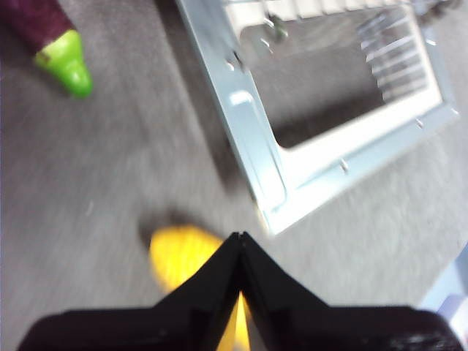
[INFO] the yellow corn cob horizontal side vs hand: left
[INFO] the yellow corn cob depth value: 0.188 m
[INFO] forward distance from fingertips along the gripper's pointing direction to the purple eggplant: 0.078 m
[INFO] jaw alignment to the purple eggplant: 0.096 m left; 0.082 m up
